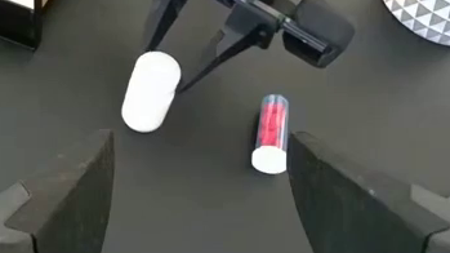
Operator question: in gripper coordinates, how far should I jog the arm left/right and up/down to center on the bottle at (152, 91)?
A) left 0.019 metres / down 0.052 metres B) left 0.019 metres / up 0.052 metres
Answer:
A)
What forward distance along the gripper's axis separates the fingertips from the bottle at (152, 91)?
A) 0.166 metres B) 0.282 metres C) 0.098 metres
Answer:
A)
